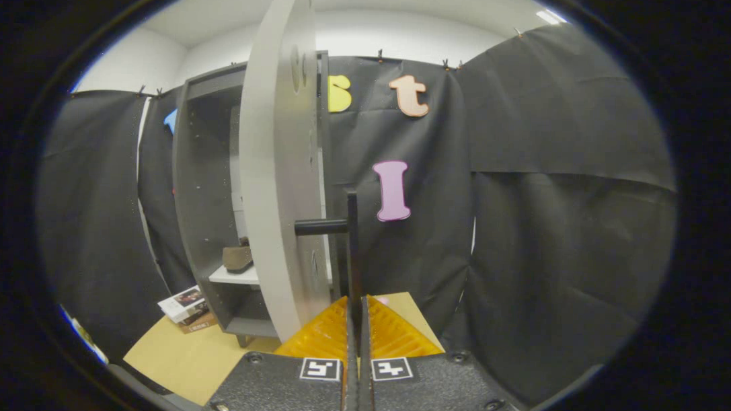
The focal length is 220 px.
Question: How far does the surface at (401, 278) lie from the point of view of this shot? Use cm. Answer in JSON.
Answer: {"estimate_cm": 102.0}

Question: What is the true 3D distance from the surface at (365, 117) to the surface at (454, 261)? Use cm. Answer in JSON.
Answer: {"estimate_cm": 91.7}

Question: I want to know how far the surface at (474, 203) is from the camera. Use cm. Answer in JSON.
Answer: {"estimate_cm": 99.2}

